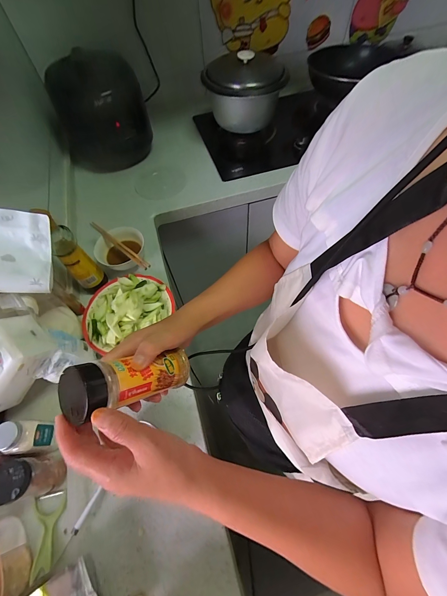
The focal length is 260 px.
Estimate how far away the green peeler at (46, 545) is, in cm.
44.1
